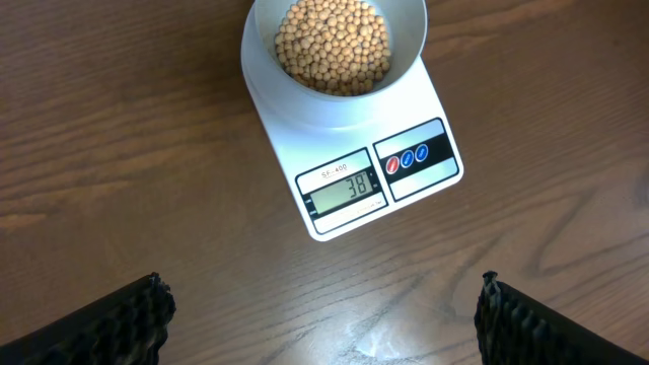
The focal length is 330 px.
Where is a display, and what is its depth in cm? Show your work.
Pixel: (352, 187)
Edges: (314, 203), (369, 180)
Size in the image = √((369 − 314)² + (203 − 180)²) = 60 px
Real size ≈ 5.1 cm
Distance = focal length × real size ÷ size in the image = 330 × 5.1 ÷ 60 = 28.0 cm
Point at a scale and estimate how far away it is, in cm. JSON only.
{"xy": [366, 148], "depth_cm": 28.5}
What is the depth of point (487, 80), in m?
0.33
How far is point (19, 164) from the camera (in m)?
0.27
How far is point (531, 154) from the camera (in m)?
0.33
